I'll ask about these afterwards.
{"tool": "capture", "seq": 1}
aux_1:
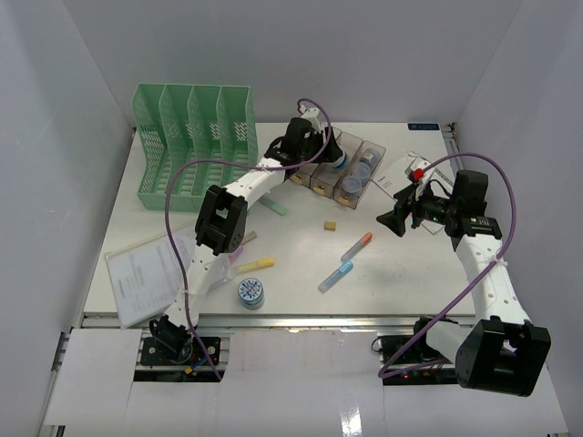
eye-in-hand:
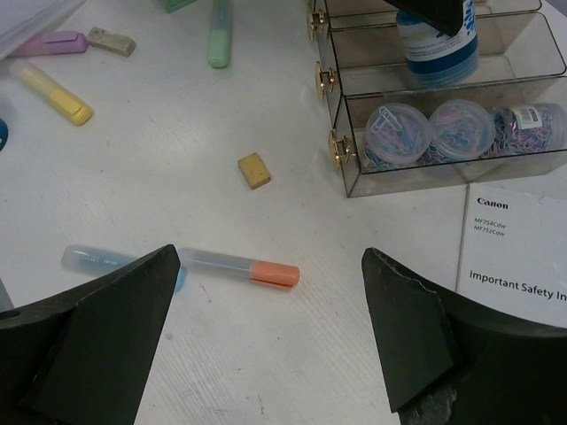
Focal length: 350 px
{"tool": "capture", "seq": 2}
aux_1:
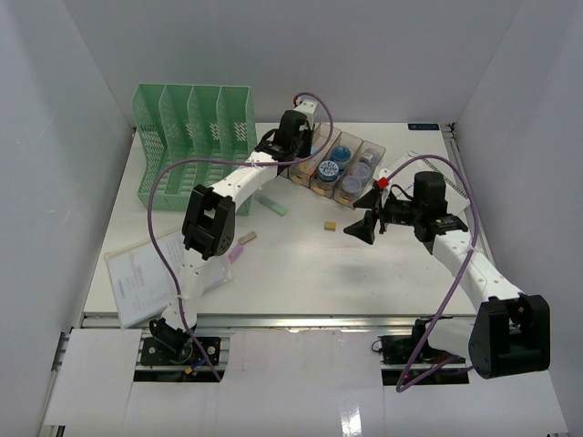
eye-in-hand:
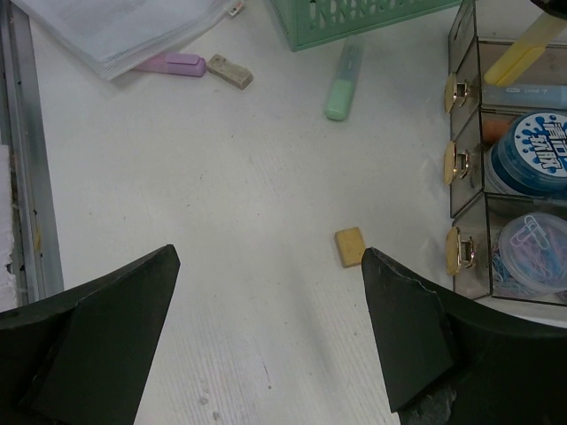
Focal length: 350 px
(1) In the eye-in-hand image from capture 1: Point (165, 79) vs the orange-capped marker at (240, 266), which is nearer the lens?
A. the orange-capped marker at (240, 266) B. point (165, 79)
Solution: A
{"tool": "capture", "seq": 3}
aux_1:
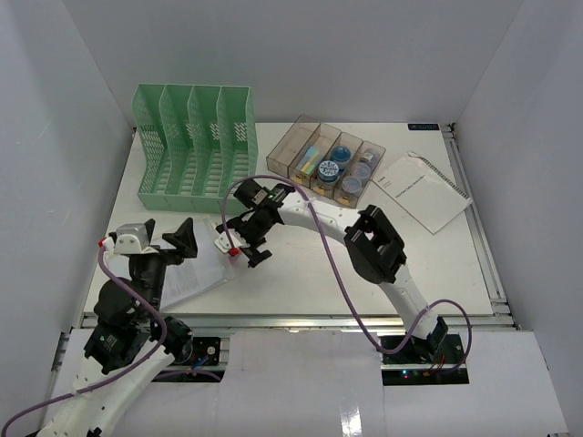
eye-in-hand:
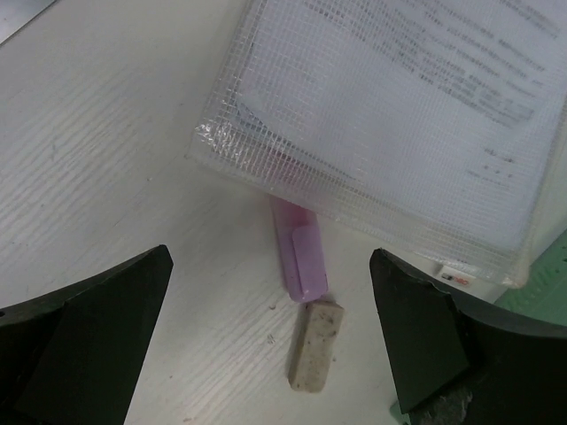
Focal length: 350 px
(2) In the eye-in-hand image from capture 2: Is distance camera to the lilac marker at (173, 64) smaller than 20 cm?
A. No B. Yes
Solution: A
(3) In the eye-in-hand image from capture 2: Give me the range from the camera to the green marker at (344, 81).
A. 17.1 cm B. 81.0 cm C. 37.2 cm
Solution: C
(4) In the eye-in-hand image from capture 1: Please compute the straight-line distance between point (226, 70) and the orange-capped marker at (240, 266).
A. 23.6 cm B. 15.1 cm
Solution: A
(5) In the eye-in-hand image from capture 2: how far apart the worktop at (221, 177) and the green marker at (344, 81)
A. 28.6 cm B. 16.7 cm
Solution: B
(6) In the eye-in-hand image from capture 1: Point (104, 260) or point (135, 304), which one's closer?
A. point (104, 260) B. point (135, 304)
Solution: B
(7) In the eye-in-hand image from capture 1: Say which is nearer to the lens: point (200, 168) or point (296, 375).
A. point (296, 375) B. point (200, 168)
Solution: A
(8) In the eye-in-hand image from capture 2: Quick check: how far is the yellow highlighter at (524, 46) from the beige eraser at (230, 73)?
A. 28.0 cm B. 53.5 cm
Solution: A
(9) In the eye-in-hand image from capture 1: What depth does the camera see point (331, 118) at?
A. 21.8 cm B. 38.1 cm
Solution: B
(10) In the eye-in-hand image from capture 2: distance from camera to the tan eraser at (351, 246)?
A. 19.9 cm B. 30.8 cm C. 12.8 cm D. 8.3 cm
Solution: B
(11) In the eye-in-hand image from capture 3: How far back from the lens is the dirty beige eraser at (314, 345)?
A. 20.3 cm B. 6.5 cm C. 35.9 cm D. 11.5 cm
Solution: A
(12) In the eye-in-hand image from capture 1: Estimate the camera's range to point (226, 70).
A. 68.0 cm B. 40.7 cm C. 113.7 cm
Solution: B
